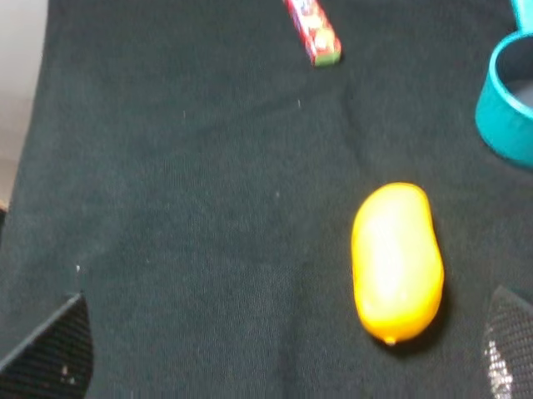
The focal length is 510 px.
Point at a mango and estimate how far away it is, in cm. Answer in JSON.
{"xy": [397, 262], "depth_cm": 33.2}
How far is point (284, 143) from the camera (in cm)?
44.9
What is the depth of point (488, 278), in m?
0.375
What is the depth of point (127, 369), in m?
0.352
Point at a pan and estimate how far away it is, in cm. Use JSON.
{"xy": [508, 109], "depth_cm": 39.3}
